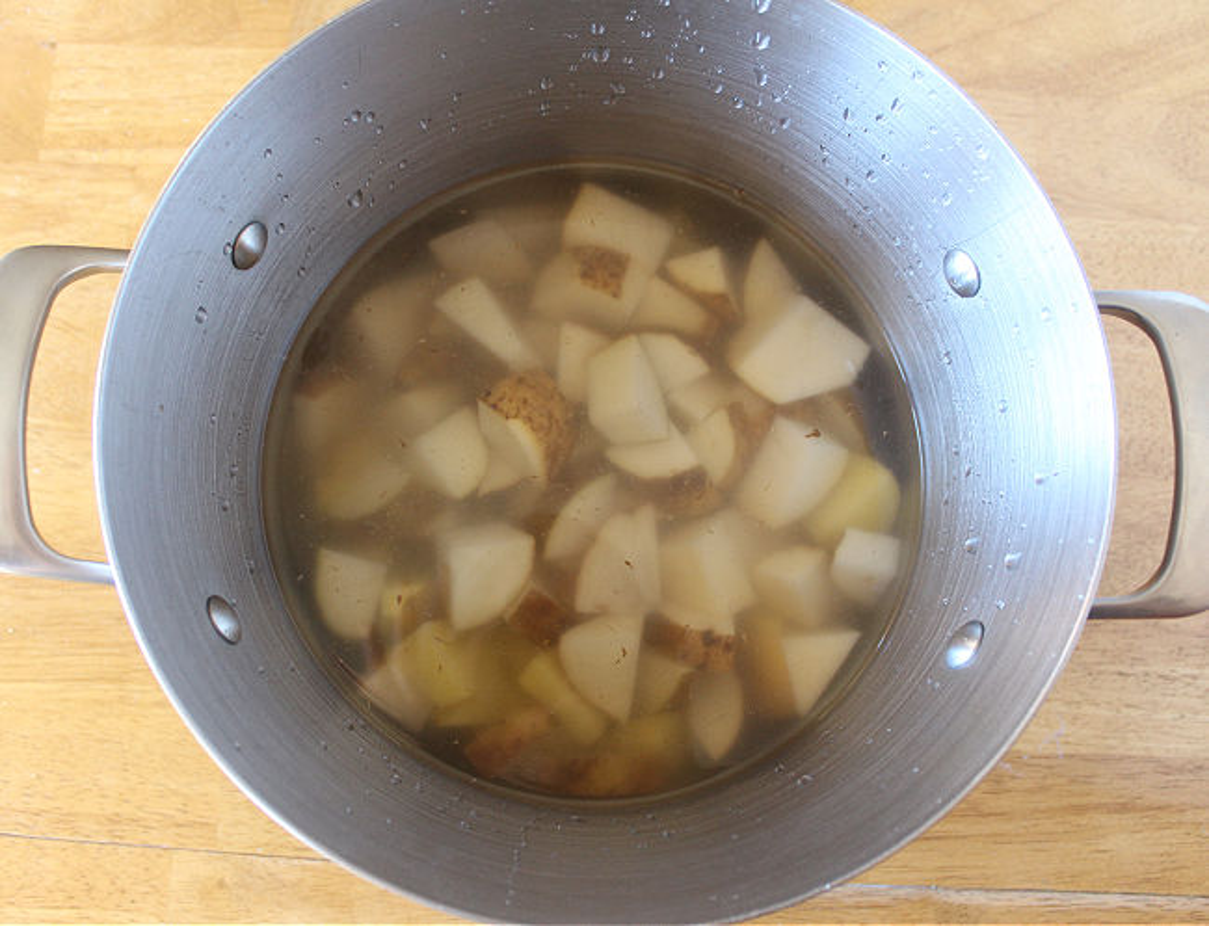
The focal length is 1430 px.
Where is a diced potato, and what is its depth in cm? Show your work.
Pixel: (797, 352)
Opposite edges: (728, 357), (867, 348)
Size in the image = sqrt((867 - 728)^2 + (357 - 348)^2) = 139 px
Actual size: about 4.9 cm
Distance = focal length * actual size / size in the image = 1430 * 4.9 / 139 = 50.4 cm
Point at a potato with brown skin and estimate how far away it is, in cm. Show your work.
Pixel: (529, 423)
Opposite edges: (504, 378), (557, 473)
Size in the image = sqrt((557 - 504)^2 + (473 - 378)^2) = 109 px
Actual size: about 3.6 cm
Distance = focal length * actual size / size in the image = 1430 * 3.6 / 109 = 47.2 cm
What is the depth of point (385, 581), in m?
0.477
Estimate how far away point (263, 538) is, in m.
0.480
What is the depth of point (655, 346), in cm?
49.2
